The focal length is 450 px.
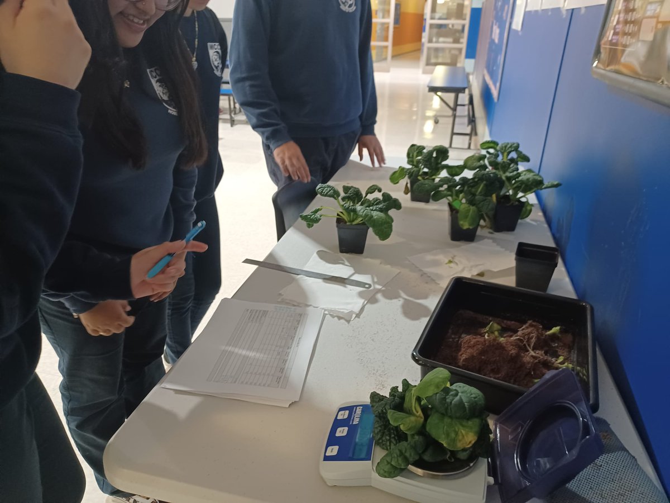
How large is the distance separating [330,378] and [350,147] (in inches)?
55.0

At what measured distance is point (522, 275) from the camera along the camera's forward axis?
3.31 feet

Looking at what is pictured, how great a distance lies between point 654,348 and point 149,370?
1133 millimetres

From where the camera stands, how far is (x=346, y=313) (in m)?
0.94

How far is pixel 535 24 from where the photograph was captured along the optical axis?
6.91 ft

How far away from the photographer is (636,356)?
73 centimetres

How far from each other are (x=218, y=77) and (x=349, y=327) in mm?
883

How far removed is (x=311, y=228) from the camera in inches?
50.3

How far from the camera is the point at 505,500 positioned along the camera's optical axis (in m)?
0.55

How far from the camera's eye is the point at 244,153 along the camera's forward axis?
15.0ft

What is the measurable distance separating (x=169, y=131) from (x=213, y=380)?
536mm

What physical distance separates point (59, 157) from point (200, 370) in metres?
0.40

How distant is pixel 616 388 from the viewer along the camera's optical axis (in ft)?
2.54

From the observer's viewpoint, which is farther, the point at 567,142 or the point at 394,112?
the point at 394,112

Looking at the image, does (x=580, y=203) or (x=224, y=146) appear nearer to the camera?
(x=580, y=203)

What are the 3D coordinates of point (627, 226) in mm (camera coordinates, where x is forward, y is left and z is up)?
(840, -541, 46)

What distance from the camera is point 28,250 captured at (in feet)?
1.76

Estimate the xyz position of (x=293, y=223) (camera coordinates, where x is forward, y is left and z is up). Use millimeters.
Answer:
(1464, 134, 89)

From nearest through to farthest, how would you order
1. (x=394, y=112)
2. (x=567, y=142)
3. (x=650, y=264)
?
(x=650, y=264) → (x=567, y=142) → (x=394, y=112)

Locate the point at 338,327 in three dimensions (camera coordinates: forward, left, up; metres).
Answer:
(0.90, -0.01, -0.15)

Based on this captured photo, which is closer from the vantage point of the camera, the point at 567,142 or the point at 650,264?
the point at 650,264

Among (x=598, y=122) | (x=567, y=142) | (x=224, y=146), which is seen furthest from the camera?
(x=224, y=146)

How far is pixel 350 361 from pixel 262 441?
8.5 inches
